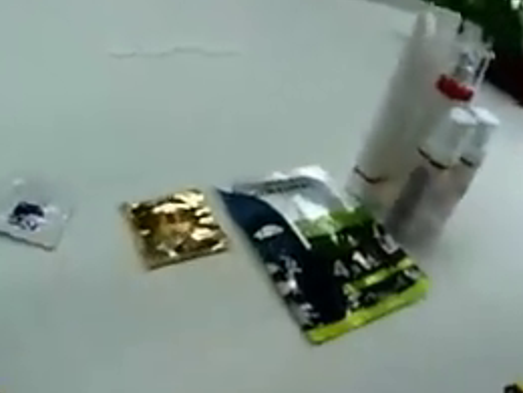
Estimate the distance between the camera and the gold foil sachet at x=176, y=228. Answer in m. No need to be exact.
0.31
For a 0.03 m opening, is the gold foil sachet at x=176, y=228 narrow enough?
No.
